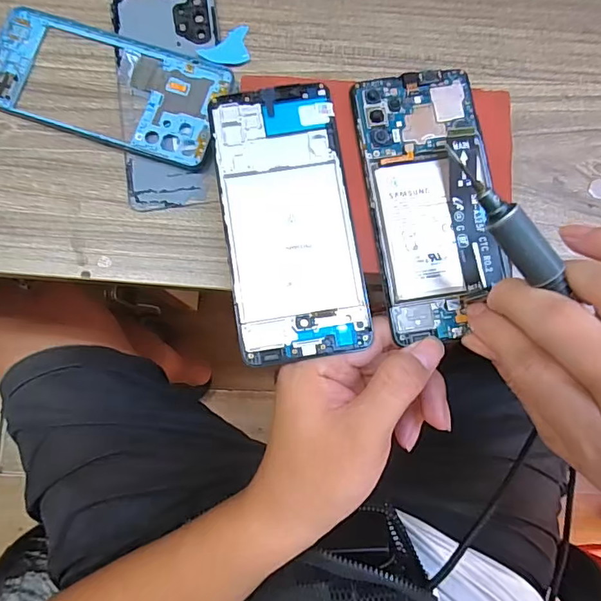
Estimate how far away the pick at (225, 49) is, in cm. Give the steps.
Opposite edges: (198, 55), (248, 26)
True size: about 3.9 cm
Apparent size = sqrt((248 - 198)^2 + (55 - 26)^2) = 58 px
Focal length: about 470 px
Depth = focal length * true size / apparent size = 470 * 3.9 / 58 = 31.6 cm
